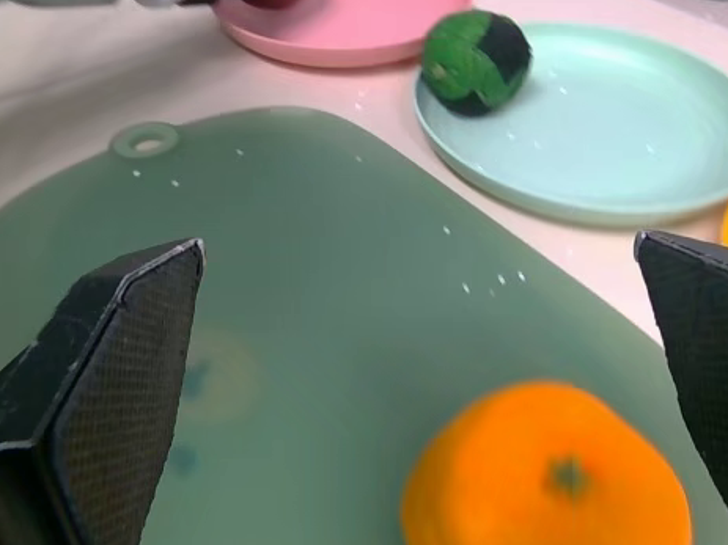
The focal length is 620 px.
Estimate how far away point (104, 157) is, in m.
0.34
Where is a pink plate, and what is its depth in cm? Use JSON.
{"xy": [373, 3], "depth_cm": 48.3}
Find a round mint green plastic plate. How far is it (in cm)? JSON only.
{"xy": [625, 132], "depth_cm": 35.4}
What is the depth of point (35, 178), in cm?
32.5
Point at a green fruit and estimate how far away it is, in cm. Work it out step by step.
Position in the image: (477, 54)
Endpoints: (425, 52), (530, 65)
Span in pixels = sqrt((530 - 425)^2 + (65 - 52)^2) = 106 px
Real span: about 6.2 cm
Depth = focal length * real span / span in pixels = 620 * 6.2 / 106 = 36.3 cm
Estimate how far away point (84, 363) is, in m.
0.06
